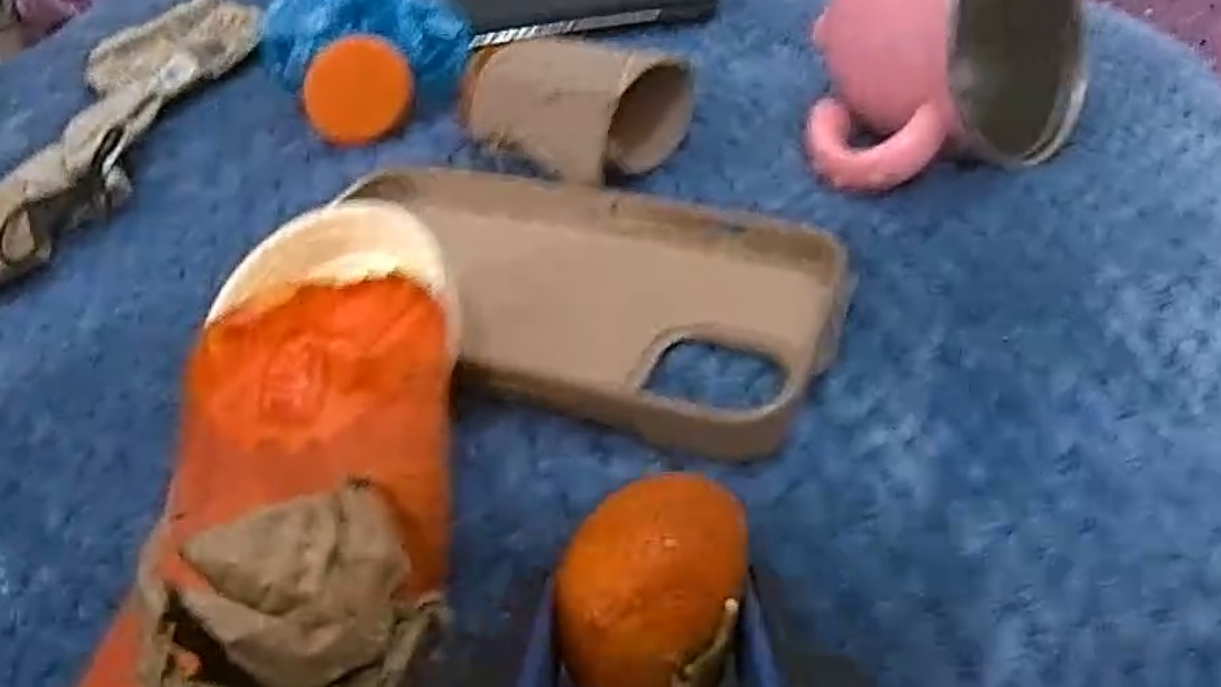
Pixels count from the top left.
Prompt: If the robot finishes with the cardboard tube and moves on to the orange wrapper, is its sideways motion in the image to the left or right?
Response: left

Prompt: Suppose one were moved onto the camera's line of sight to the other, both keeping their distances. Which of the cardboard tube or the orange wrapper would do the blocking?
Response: the orange wrapper

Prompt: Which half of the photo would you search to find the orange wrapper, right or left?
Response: left

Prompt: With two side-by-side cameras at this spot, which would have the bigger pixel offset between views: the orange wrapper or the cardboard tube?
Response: the orange wrapper

